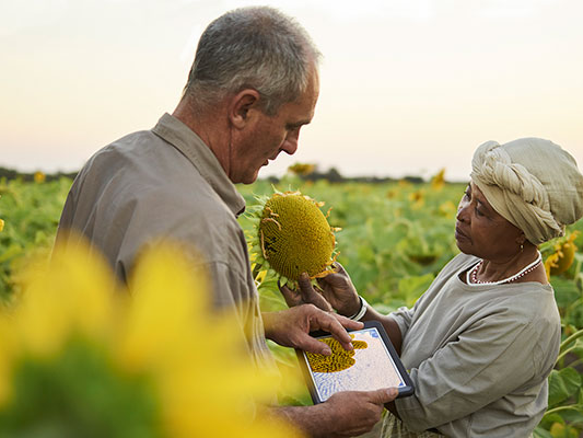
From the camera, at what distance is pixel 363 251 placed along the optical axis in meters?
4.61

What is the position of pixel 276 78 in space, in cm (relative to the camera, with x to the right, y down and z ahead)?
(-4, -35, 144)

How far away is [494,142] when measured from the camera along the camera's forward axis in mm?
1995

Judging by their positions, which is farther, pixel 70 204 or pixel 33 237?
pixel 33 237

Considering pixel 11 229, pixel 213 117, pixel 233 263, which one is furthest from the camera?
pixel 11 229

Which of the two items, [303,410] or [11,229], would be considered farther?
[11,229]

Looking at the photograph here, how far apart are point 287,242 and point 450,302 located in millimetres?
725

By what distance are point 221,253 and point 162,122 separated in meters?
0.46

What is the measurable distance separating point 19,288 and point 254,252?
2.29m

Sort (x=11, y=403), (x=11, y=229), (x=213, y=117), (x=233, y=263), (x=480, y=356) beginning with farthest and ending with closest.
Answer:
(x=11, y=229) → (x=480, y=356) → (x=213, y=117) → (x=233, y=263) → (x=11, y=403)

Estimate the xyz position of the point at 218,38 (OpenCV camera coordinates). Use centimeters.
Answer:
(-19, -46, 148)

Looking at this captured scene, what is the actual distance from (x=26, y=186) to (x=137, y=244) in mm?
10297

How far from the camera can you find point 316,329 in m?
1.83

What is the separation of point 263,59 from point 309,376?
0.94 metres

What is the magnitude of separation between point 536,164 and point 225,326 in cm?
179

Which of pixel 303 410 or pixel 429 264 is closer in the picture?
pixel 303 410

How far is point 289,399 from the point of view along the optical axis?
7.70 ft

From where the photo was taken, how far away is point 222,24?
59.0 inches

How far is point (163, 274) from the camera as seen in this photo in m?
0.28

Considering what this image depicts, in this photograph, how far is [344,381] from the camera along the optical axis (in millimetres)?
1772

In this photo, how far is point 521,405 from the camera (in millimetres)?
1967

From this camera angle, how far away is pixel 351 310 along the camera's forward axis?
7.49ft

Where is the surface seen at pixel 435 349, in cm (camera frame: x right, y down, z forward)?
(53, 48, 212)
